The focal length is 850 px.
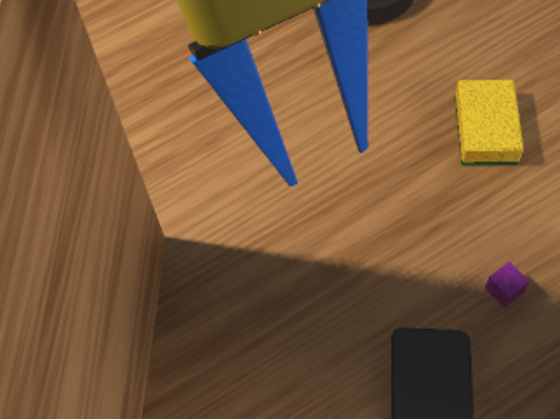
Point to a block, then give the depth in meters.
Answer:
[506,284], 0.764 meters

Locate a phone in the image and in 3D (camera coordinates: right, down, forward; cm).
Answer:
(432,412), at (12.8, 17.2, 73.0)

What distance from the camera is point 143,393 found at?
2.471 ft

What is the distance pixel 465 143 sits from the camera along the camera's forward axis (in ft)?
2.73

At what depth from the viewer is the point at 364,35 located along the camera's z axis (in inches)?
18.39

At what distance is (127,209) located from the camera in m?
0.68

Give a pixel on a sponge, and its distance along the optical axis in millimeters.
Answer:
(487, 122), 842 millimeters

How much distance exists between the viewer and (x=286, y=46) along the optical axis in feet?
3.09

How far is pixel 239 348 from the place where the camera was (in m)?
0.78

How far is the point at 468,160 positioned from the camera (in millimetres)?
845

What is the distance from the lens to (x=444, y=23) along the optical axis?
3.095ft
